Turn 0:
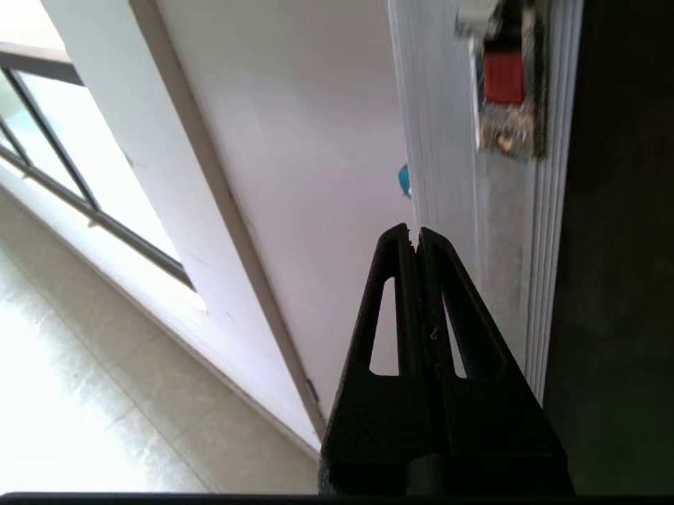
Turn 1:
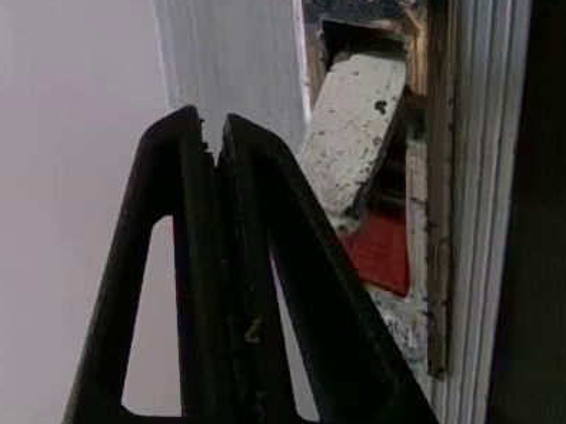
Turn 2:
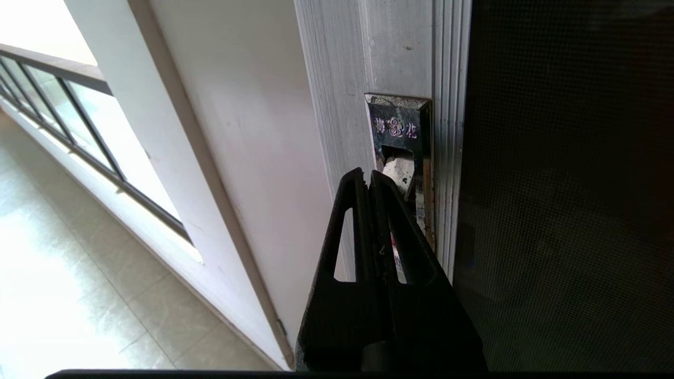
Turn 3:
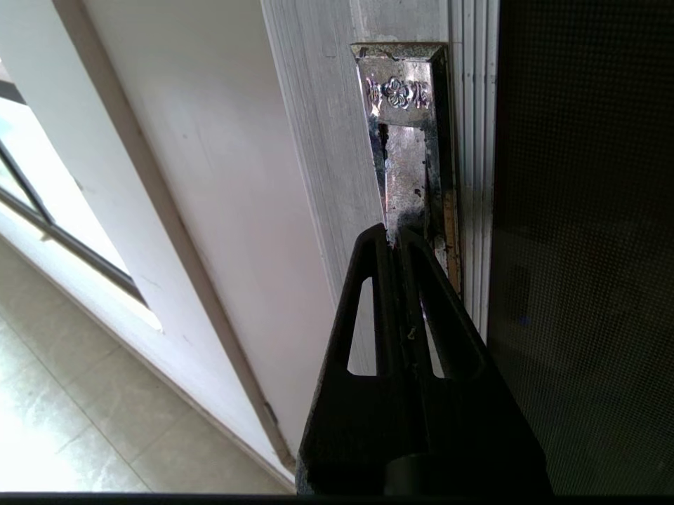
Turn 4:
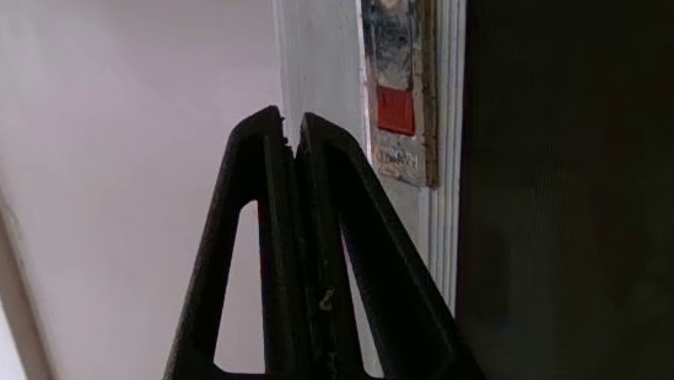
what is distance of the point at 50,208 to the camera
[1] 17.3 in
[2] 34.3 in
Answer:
2
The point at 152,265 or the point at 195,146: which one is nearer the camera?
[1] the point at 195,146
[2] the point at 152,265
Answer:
1
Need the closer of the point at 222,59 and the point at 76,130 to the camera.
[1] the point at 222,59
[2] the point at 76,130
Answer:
1
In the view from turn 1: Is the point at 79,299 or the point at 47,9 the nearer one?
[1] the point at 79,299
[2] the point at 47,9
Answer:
2
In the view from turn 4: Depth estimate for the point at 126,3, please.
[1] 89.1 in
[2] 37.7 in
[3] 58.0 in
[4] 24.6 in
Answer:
4
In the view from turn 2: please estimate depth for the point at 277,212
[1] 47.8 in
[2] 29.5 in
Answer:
2
